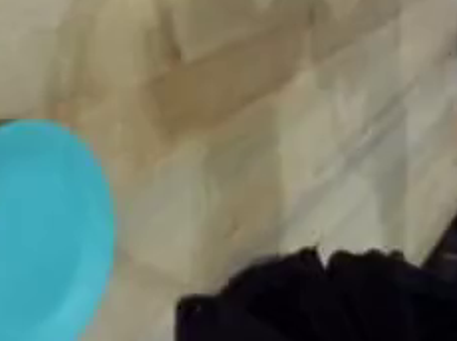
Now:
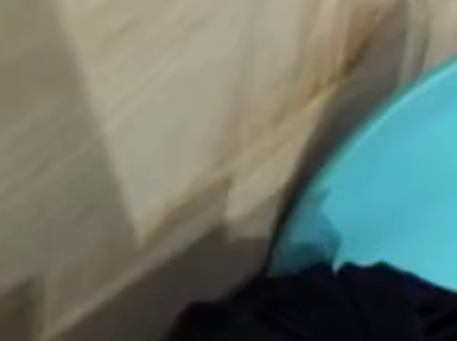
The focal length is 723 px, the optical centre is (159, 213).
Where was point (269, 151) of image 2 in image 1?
out of view
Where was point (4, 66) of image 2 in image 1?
out of view
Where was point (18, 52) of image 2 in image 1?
out of view
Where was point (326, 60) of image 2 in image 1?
out of view
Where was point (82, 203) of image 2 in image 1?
out of view
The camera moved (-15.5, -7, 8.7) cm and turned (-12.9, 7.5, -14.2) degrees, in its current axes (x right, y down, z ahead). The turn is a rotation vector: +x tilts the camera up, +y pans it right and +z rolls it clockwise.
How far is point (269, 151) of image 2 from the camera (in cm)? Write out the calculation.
In image 1: out of view, so can't triangulate
Depth by eye ≈ 15.8 cm
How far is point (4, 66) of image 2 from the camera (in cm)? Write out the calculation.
In image 1: out of view, so can't triangulate
Depth by eye ≈ 7.3 cm
